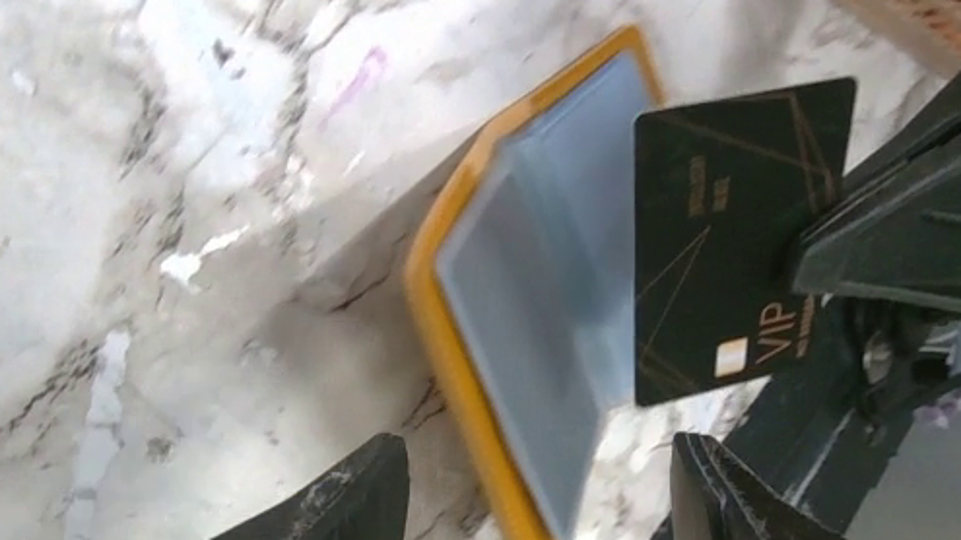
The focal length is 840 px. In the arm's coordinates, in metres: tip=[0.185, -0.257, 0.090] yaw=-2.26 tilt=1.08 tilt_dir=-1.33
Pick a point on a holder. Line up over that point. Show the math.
Holder: at (511, 317)
Spot straight below the gripper: (308, 406)
Offset right in the image ≈ 0.041 m
Offset up in the image ≈ 0.021 m
Image right, in the arm's axes = (cos(yaw), sin(yaw)) = (cos(-2.26), sin(-2.26)) = (-0.636, -0.772)
Image up, in the arm's axes = (-sin(yaw), cos(yaw)) = (0.772, -0.636)
Move = offset right * image right + offset up * image up = 0.041 * (-0.636, -0.772) + 0.021 * (0.772, -0.636) = (-0.010, -0.045) m
Goal = tip + move = (0.185, -0.257) + (-0.010, -0.045) = (0.175, -0.302) m
Length of the move = sqrt((-0.010)^2 + (-0.045)^2) = 0.046 m
Lined up already (within 0.02 m)? 0.046 >= 0.02, so no
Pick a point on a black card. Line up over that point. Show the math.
Black card: at (734, 239)
Spot straight below the gripper: (308, 406)
Offset right in the image ≈ 0.071 m
Offset up in the image ≈ 0.039 m
Image right, in the arm's axes = (cos(yaw), sin(yaw)) = (cos(-2.26), sin(-2.26)) = (-0.636, -0.772)
Image up, in the arm's axes = (-sin(yaw), cos(yaw)) = (0.772, -0.636)
Move = offset right * image right + offset up * image up = 0.071 * (-0.636, -0.772) + 0.039 * (0.772, -0.636) = (-0.015, -0.080) m
Goal = tip + move = (0.185, -0.257) + (-0.015, -0.080) = (0.170, -0.337) m
Length of the move = sqrt((-0.015)^2 + (-0.080)^2) = 0.081 m
Lined up already (within 0.02 m)? 0.081 >= 0.02, so no
